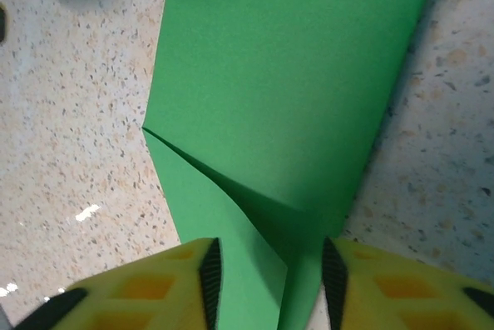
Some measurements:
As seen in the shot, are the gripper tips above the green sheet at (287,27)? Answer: No.
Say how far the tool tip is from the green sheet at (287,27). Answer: 0.072 m, roughly.
